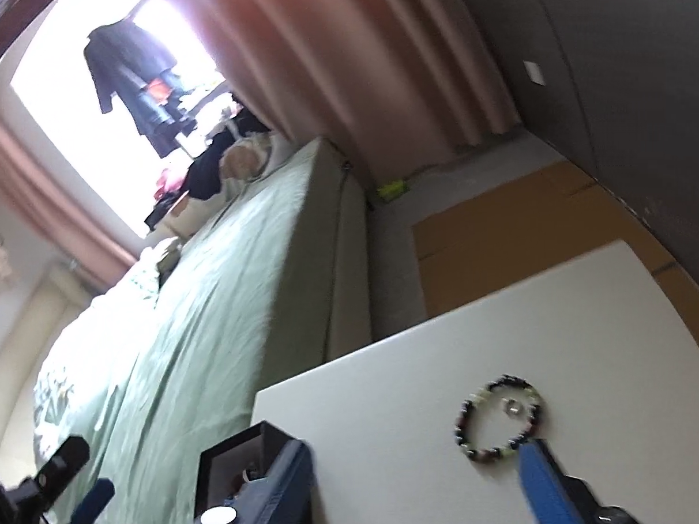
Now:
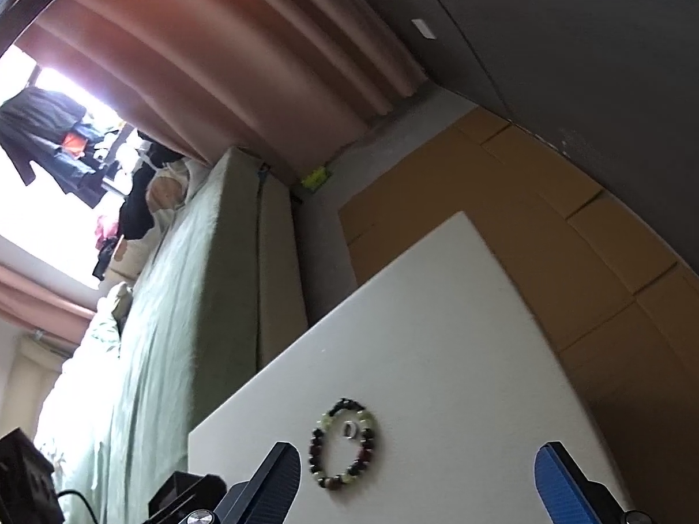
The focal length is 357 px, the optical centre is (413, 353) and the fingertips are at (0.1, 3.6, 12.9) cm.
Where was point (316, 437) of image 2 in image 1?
[467, 410]
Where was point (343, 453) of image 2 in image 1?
[500, 428]
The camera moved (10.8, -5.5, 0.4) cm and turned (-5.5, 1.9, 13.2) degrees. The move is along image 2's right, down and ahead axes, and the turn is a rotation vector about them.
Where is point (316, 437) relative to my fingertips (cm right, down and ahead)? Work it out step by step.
In image 1: (467, 410)
Lens distortion: small
Corrected for the turn = (467, 410) rotated by (5.5, -1.9, -13.2) degrees = (462, 363)
Shift in x = 462 − 316 = 146 px
Pixels from centre = 462 − 413 = 49 px
Depth = (focal length × move right − pixels from centre × move ahead) ÷ shift = (357 × 10.8 − 49 × 0.4) ÷ 146 = (3855.6 − 19.6) ÷ 146 = 3836 ÷ 146 = 26.3 cm
Right of the camera ≈ -7.5 cm
Down from the camera ≈ 6.5 cm
Offset = (right, down, depth) − fingertips = (-7.5, 6.5, 26.3) − (0.1, 3.6, 12.9) = (-7.6, 2.9, 13.4) cm
Would closing now pinch that exact spot? no
